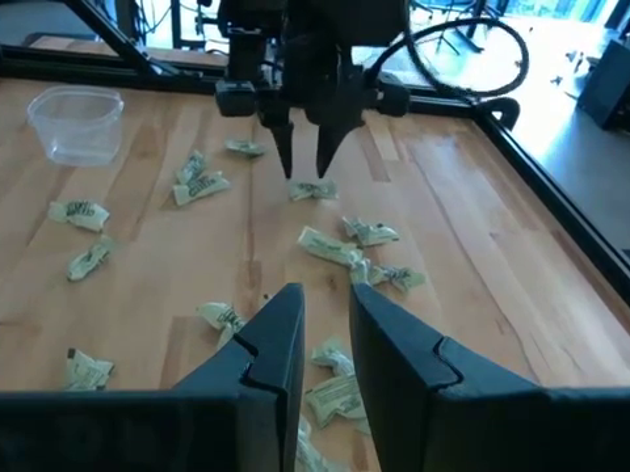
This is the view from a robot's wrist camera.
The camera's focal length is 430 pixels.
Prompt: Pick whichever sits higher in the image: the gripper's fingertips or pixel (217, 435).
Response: the gripper's fingertips

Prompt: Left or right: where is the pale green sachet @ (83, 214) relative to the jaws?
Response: left

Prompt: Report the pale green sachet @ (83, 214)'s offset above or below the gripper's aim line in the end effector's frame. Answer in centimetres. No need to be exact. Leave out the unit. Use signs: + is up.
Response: -6

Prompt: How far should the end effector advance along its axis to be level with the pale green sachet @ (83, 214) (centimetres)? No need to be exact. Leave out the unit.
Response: 27

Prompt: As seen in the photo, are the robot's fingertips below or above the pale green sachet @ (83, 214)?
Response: below

